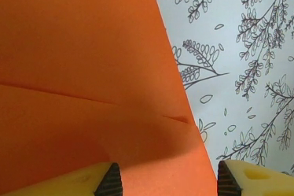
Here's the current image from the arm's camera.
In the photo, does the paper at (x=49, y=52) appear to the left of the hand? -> yes
